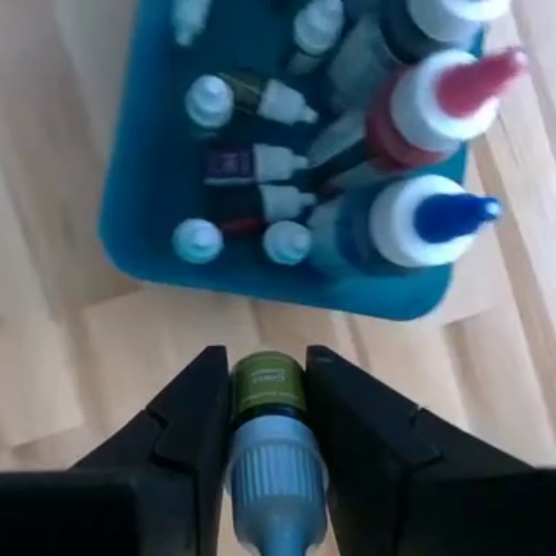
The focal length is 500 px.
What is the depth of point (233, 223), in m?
0.227
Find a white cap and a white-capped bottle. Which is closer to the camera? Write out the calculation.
White cap: at (209, 101), depth ~ 19.5 cm
White-capped bottle: at (264, 162), depth ~ 22.3 cm
Comparison: 19.5 < 22.3
Closer: white cap
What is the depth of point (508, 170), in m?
0.258
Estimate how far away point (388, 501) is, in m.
0.063
